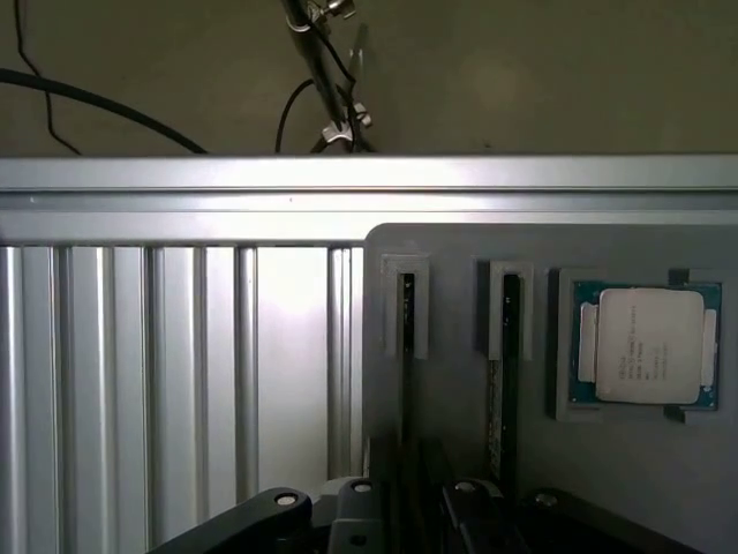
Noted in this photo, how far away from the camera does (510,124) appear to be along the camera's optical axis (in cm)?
103.4

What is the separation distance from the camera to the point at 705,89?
1.02 m

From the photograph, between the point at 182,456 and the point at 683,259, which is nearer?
the point at 683,259

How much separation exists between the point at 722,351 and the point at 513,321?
8.1 centimetres

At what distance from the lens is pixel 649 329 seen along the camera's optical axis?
0.536 ft

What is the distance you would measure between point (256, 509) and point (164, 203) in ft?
0.48

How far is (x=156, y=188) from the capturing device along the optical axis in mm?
192

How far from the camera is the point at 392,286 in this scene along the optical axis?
0.523ft

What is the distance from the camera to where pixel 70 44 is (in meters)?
1.07

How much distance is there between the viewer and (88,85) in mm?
1067

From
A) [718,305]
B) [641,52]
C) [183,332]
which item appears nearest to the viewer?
[718,305]

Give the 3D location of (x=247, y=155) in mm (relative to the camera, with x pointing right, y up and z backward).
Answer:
(-51, 54, -191)

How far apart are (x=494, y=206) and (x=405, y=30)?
101.1 centimetres

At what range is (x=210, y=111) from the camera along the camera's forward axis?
1056 mm

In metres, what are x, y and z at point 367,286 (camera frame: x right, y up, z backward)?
(0.000, -0.002, -0.182)

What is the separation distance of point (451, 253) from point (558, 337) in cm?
5.1

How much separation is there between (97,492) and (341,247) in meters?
0.15

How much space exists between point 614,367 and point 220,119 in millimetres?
1073

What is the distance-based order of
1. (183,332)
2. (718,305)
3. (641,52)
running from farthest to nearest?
(641,52) → (183,332) → (718,305)

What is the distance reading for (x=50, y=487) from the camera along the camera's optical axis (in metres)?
0.20

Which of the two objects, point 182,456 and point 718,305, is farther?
point 182,456

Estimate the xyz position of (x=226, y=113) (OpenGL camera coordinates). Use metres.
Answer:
(-0.330, 0.393, -1.054)

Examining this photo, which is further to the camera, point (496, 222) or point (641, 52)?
point (641, 52)
